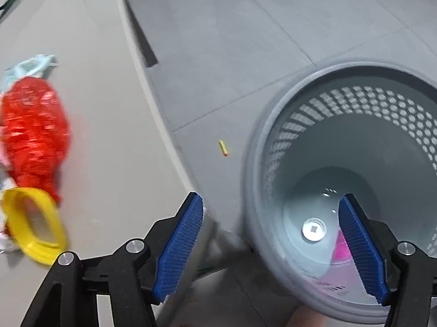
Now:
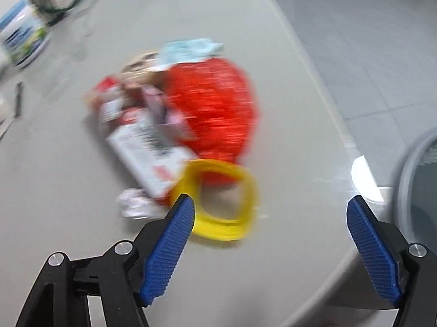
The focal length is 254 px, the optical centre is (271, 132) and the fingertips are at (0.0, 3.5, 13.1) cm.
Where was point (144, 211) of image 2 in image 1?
[0, 245]
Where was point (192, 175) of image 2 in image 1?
[12, 204]
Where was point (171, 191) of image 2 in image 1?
[6, 223]
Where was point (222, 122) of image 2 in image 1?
[24, 145]
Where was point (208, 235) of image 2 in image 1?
[41, 260]
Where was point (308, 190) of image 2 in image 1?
[132, 195]
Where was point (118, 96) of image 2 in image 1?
out of view
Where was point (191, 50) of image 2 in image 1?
[17, 75]
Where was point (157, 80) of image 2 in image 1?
out of view
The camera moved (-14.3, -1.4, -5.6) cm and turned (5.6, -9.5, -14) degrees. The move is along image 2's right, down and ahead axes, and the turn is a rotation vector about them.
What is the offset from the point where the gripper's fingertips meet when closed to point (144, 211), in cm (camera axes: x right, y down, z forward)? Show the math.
In image 1: (0, 245)
Lens distortion: too large to triangulate
Depth by eye: about 20.6 cm
Right of the camera: about -11.7 cm
Down from the camera: about 7.3 cm
From the fingertips = (right, down, depth) - fingertips = (-11.7, 7.3, 20.6) - (0.0, 3.5, 13.1) = (-11.7, 3.8, 7.5) cm
Between the fingers? no
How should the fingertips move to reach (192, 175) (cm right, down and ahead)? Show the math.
In image 1: (12, 204)
Lens distortion: too large to triangulate
Depth by eye: about 21.9 cm
Right of the camera: about -7.1 cm
Down from the camera: about 3.8 cm
From the fingertips = (right, down, depth) - fingertips = (-7.1, 3.8, 21.9) - (0.0, 3.5, 13.1) = (-7.1, 0.3, 8.8) cm
Between the fingers? no
